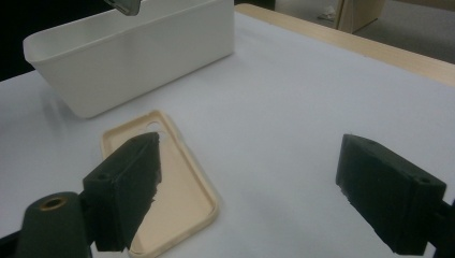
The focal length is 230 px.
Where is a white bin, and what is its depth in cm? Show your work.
Pixel: (133, 51)
Edges: (45, 80), (233, 23)
Span in pixels = √((233 − 45)² + (80 − 23)²) = 196 px
Physical span ≈ 25.6 cm
Distance = focal length × physical span ÷ span in pixels = 230 × 25.6 ÷ 196 = 30.0 cm
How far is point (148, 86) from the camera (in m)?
0.333
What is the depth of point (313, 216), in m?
0.196
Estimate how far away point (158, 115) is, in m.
0.304
